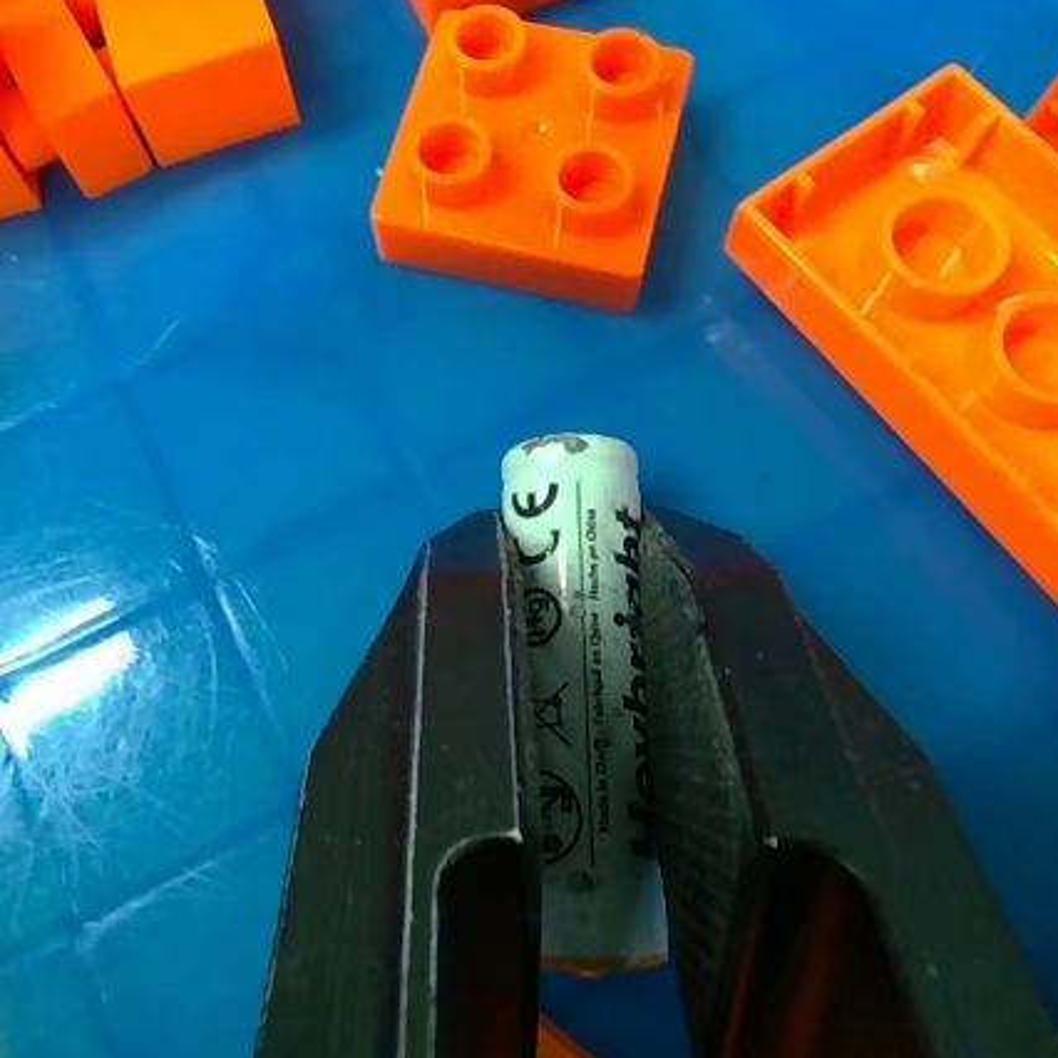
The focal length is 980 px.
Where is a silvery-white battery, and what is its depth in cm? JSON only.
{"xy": [572, 492], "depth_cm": 9.5}
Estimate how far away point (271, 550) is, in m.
0.108
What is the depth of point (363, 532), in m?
0.108
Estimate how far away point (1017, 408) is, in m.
0.098
